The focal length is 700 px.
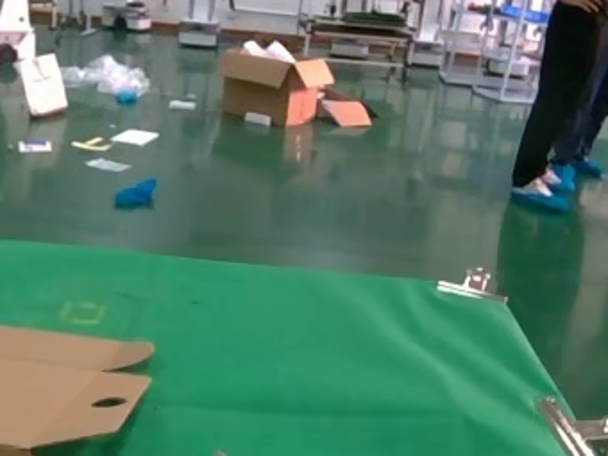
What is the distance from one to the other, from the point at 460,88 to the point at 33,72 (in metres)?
3.55

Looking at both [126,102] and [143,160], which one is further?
[126,102]

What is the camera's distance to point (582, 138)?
3817mm

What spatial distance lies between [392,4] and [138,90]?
2.59 meters

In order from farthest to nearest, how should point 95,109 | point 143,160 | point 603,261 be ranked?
point 95,109 > point 143,160 > point 603,261

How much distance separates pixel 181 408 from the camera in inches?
21.33

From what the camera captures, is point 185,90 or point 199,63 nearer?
point 185,90

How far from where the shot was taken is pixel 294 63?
423.6cm

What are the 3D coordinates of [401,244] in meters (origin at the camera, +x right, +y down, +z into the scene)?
(0.396, 0.065, 2.937)

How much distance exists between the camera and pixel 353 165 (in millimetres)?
3839

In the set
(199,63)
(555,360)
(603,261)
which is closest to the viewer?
(555,360)

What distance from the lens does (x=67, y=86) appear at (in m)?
4.67

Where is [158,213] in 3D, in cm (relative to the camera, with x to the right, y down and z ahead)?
(-61.7, -6.1, 292.5)

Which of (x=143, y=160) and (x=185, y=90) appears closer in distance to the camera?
(x=143, y=160)

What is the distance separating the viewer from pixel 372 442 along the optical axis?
1.749 ft

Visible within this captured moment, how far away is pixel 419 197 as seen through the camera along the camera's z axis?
11.368 ft

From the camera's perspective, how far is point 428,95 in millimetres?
5611

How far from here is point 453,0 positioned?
600.4cm

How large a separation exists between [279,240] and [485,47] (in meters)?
3.80

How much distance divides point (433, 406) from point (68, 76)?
4.77m

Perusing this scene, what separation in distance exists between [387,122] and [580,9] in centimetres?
192.2

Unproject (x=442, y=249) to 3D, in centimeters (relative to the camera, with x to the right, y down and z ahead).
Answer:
(55.9, 8.6, 291.2)

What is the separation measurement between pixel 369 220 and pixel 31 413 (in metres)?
2.72
